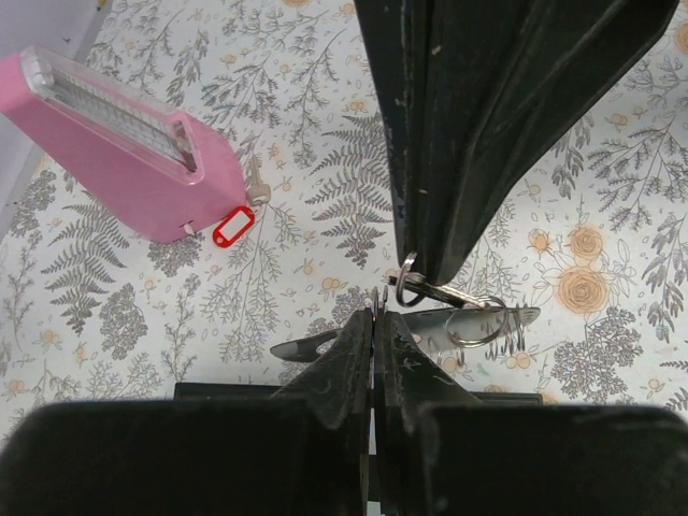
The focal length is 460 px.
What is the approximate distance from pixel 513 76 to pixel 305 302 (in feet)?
1.214

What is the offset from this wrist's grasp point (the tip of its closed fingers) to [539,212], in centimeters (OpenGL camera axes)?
(16.2, 6.1, -24.8)

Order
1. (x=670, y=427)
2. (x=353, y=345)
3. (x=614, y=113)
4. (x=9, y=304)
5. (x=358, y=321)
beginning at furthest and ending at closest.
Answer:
(x=9, y=304) → (x=614, y=113) → (x=358, y=321) → (x=353, y=345) → (x=670, y=427)

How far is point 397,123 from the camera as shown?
0.281 ft

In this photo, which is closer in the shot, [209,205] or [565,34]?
[565,34]

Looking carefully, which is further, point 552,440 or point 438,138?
point 438,138

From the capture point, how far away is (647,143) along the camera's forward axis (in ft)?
1.260

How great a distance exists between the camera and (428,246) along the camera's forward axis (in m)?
0.100

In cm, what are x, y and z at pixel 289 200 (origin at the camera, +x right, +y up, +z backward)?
(-5.2, 5.7, -46.3)

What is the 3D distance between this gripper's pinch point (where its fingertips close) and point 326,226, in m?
0.304

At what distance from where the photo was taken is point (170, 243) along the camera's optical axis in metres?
0.488

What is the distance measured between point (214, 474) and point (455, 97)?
6.5 cm

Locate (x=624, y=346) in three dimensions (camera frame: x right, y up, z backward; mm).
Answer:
(228, -72, -354)

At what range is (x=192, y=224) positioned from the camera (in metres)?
0.469

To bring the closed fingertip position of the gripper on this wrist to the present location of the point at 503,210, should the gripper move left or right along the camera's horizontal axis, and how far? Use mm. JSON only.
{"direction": "right", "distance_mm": 132}

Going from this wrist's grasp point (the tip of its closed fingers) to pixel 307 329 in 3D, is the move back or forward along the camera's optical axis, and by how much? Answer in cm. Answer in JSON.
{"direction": "forward", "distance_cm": 27.9}

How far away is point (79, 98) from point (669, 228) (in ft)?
1.525

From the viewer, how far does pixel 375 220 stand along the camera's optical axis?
43.5cm

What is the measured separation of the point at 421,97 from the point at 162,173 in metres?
0.356

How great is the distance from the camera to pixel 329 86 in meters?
0.481

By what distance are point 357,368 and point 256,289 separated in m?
0.367

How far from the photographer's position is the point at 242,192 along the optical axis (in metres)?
0.471

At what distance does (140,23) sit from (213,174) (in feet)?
0.891

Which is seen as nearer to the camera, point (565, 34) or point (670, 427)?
point (670, 427)

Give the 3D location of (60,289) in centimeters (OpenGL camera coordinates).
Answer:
(-29.5, -3.3, -51.0)

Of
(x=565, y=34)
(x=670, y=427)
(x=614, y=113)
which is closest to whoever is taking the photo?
(x=670, y=427)

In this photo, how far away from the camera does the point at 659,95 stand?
0.391 metres
